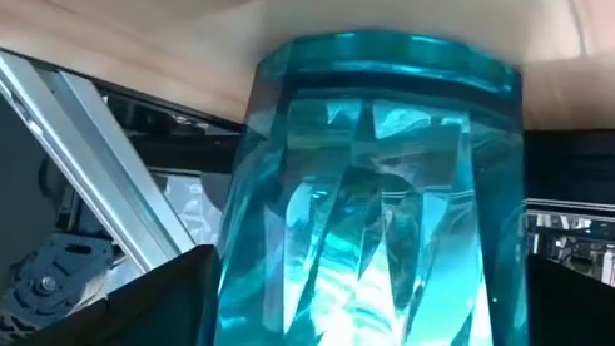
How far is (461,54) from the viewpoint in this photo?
7.4cm

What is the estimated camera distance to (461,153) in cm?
7.4

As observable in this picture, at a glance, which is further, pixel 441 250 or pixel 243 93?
pixel 243 93

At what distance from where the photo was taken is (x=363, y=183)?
0.073 meters

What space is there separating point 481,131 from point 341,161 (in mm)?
27

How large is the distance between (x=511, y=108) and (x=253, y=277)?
5.9 cm

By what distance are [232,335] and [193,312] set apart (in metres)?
0.017

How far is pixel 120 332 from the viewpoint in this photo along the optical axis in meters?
0.063

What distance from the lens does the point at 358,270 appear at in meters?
0.072

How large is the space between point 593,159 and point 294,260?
0.313 feet

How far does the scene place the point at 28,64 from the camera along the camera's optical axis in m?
0.120

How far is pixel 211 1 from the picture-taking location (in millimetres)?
71

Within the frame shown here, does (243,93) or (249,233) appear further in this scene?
(243,93)

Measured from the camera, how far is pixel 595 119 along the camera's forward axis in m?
0.104

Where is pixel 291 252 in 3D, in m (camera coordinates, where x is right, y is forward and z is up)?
(-0.003, 0.074, -0.014)

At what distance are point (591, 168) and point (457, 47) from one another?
0.235 feet

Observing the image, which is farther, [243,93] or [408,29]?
[243,93]

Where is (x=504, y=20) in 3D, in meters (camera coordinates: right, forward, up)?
(0.030, 0.062, 0.023)

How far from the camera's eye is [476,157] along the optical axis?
74mm

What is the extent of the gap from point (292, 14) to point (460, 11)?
27mm

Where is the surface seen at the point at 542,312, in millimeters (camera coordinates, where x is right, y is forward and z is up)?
(48, 81, -29)
